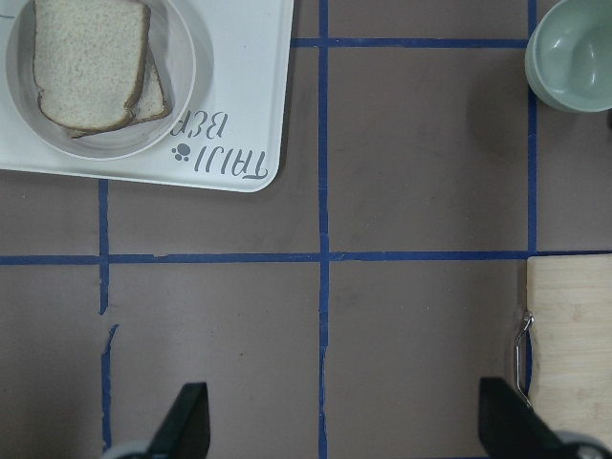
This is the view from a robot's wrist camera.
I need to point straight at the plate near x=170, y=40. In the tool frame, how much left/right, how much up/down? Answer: left by 163 millimeters / up by 226 millimeters
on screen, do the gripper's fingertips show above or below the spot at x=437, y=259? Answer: below
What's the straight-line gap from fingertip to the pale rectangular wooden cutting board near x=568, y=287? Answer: 431 millimeters
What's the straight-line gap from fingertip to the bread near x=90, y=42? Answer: 431 millimeters
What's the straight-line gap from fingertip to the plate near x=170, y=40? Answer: 448 millimeters
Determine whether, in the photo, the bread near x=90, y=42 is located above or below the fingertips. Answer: above
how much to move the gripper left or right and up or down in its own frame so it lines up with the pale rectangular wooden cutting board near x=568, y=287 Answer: right by 275 millimeters / down by 43 millimeters
